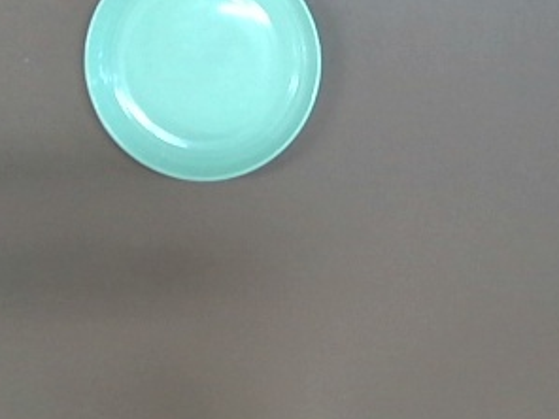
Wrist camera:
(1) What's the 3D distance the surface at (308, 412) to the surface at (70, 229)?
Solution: Estimated: 286 mm.
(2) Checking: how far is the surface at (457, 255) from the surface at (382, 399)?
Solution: Approximately 157 mm.
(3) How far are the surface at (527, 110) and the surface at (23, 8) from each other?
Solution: roughly 449 mm
